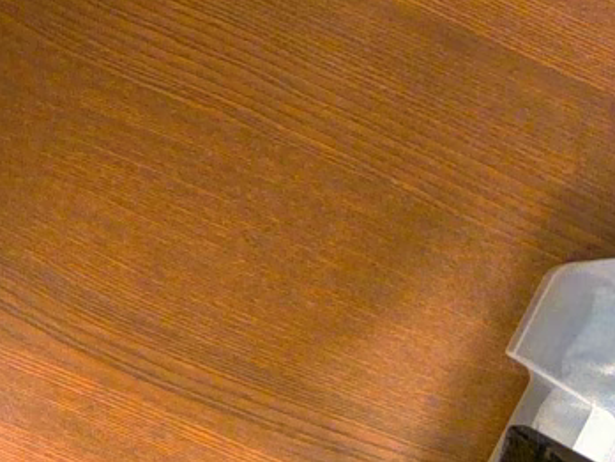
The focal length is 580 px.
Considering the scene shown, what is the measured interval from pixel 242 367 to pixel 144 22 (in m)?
0.21

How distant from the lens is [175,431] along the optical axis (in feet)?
1.10

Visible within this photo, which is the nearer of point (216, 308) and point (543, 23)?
point (216, 308)

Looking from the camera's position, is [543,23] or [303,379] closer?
[303,379]

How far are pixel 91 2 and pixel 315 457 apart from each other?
1.002 ft

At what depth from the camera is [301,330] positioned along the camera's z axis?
34.9 cm

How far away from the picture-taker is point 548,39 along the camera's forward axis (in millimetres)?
377

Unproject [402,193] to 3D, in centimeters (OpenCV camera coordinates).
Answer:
(5.5, -2.2, 36.0)

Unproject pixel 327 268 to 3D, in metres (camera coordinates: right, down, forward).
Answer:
(0.011, 0.023, 0.352)

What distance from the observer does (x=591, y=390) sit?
11.36 inches

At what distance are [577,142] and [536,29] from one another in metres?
0.07

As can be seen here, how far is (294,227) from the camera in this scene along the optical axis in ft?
1.15

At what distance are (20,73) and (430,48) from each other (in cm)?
24.6

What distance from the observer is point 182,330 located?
33.7cm

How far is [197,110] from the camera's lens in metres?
0.34

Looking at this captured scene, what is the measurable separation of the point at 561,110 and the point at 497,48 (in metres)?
0.05

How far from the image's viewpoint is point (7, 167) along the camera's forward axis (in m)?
0.32

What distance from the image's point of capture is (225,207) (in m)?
0.34

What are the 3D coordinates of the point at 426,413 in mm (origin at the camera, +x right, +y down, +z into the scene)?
(72, 112, 361)

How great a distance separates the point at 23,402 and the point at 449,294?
26.7cm
